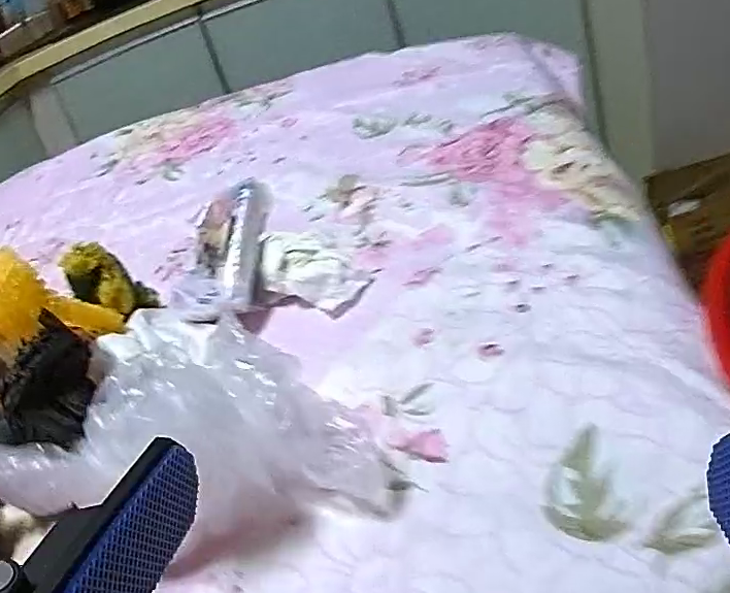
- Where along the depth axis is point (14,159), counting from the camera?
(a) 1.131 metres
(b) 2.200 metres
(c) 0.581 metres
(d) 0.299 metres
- a
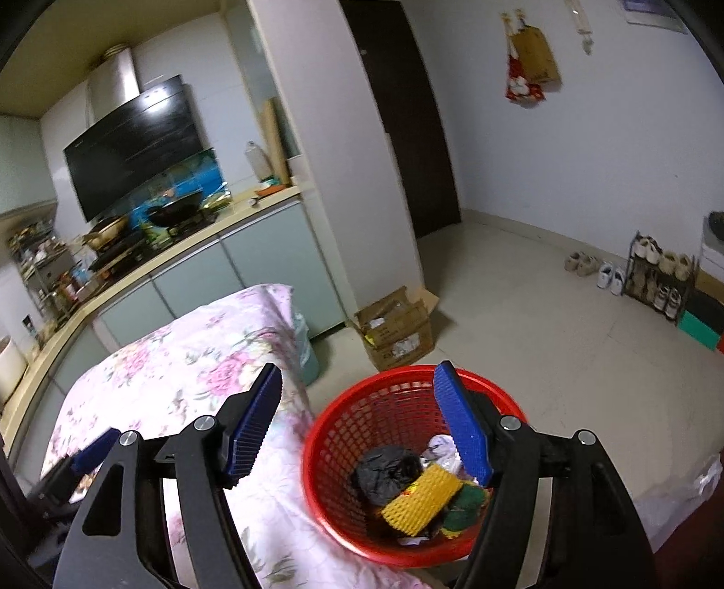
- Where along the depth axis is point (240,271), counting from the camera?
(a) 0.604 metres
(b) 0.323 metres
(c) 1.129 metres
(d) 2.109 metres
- c
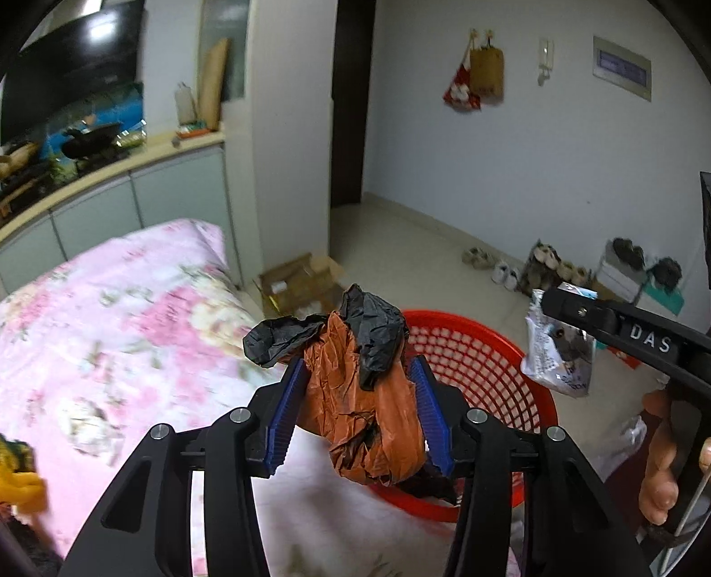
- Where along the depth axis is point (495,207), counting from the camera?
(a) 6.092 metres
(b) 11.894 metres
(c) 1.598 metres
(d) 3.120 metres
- c
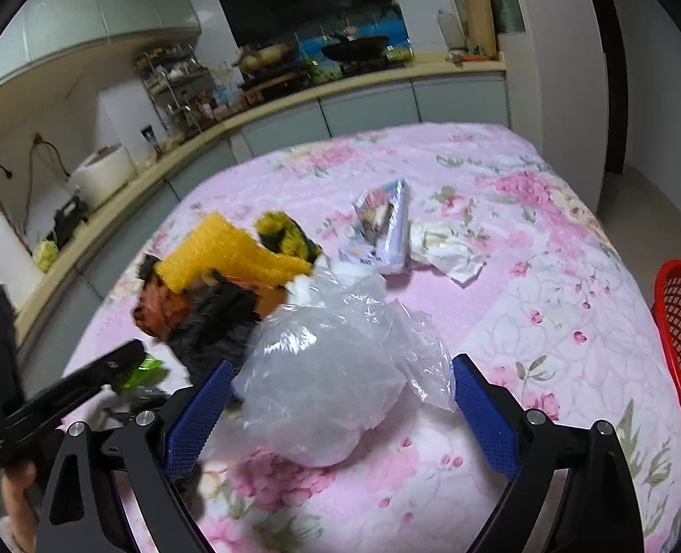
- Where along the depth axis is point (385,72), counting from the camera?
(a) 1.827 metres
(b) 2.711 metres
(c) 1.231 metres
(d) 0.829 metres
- d
